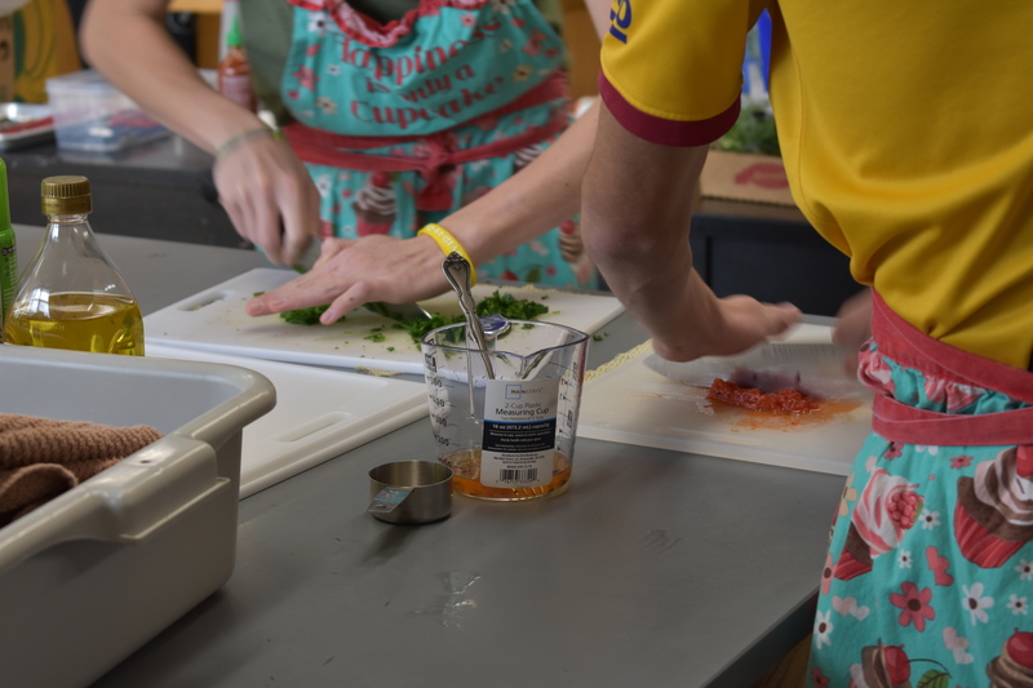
When you look at this picture and think about how far things are from the camera, which would you say is nearer, the spoon in measuring cup located at (466, 302) or the white plastic bin located at (97, 114)?
Answer:
Should be the spoon in measuring cup.
Is the knife located at (770, 368)'s width bigger than 0.08 m?
Answer:
nope
What would you say the width of the glass measuring cup located at (505, 407) is in meters?
Answer:
Roughly 0.13 m.
Please determine how far apart the white plastic bin located at (97, 114) and the cardboard box located at (745, 186) are. Give it in meters.
Answer:
Just about 1.08 m.
From the spoon in measuring cup located at (466, 302), how far is the knife located at (770, 368) in meters?
Answer:
approx 0.32 m
